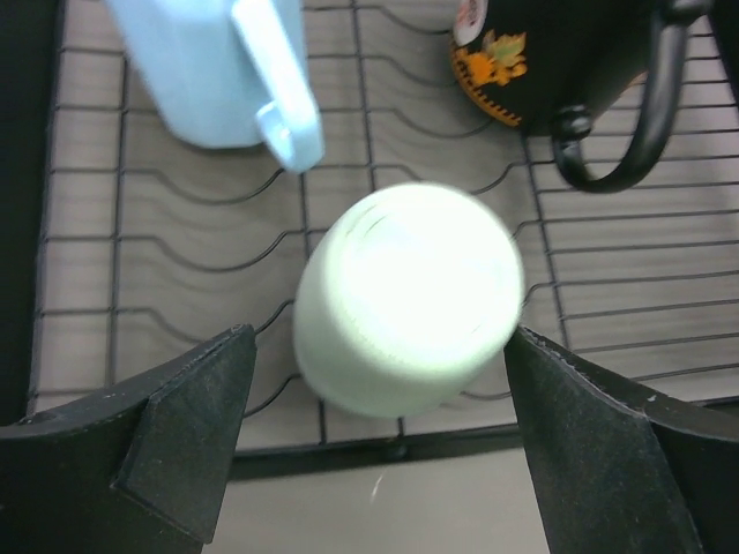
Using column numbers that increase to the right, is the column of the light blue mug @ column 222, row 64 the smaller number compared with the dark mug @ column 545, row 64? yes
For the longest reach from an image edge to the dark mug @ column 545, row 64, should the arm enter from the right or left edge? left
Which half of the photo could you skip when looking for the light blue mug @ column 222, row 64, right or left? right
